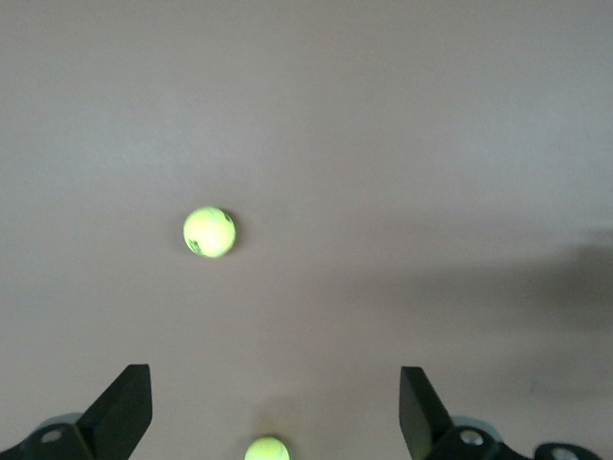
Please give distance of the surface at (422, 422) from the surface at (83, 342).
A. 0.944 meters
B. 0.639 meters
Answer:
B. 0.639 meters
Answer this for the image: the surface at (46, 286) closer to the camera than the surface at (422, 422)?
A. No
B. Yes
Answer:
A. No
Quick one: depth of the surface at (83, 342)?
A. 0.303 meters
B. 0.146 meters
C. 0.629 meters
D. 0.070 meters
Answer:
C. 0.629 meters
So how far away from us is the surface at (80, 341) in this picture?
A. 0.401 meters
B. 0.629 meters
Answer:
B. 0.629 meters
